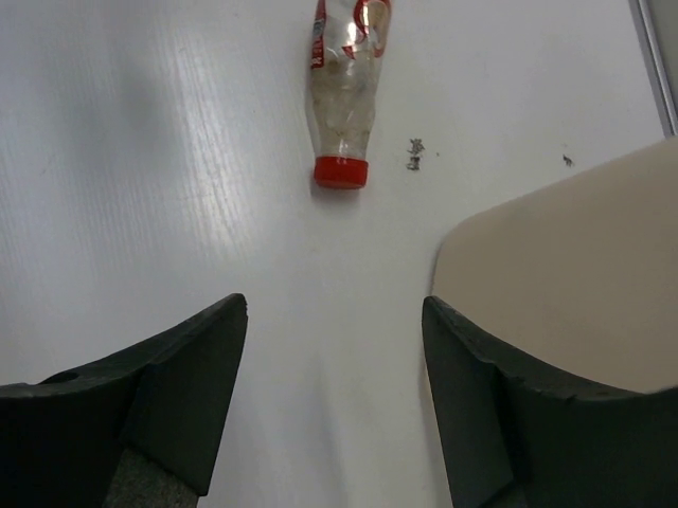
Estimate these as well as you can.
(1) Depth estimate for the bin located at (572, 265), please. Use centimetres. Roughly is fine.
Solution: Around 20cm
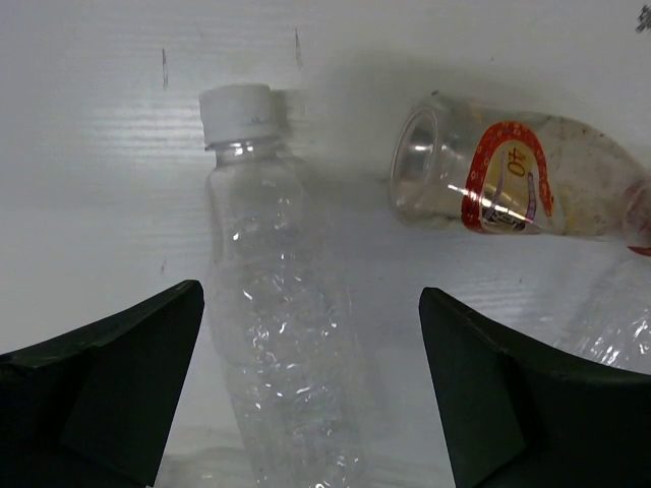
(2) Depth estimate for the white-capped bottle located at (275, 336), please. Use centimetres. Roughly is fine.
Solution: Around 23cm
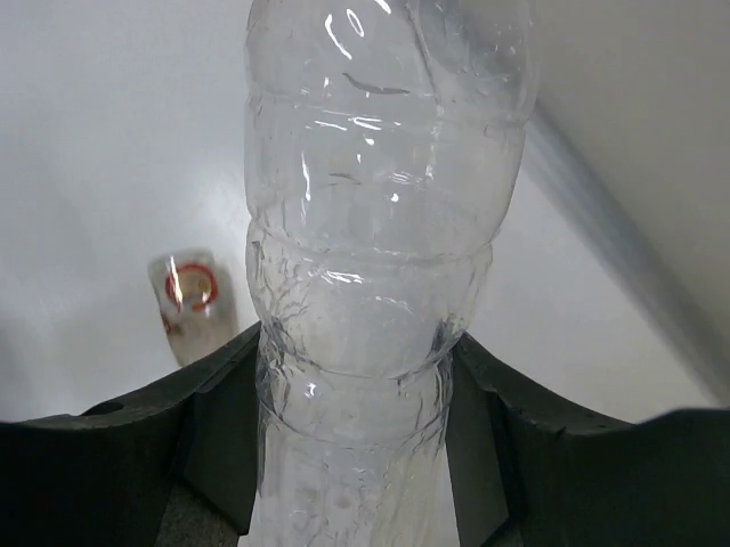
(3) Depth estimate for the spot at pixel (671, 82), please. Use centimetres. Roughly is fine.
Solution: Around 35cm
